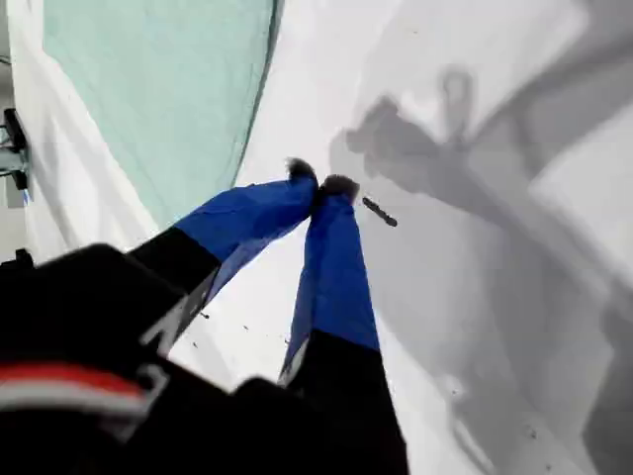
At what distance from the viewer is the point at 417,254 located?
0.187 m

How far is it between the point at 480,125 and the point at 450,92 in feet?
0.048

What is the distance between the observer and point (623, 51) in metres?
0.120

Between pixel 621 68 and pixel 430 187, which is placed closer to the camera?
pixel 621 68

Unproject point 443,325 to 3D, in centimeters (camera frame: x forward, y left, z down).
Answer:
(18.6, -5.0, 3.4)

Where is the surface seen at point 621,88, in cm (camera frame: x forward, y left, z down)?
(12.4, -7.8, -3.8)

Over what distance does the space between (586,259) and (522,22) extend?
0.229 feet

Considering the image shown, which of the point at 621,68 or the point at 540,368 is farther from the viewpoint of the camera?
the point at 540,368

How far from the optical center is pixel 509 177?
0.152m

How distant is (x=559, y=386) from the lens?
0.158 m

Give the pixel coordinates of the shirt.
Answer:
(159, 89)

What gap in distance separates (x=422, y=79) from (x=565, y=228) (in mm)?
66

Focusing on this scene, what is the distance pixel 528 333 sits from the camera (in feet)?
0.529

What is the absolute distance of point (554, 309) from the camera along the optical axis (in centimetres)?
15.3

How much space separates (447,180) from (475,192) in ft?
0.036

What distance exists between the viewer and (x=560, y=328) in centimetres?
15.3

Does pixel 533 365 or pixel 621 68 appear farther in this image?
pixel 533 365

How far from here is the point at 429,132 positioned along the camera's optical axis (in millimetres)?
168
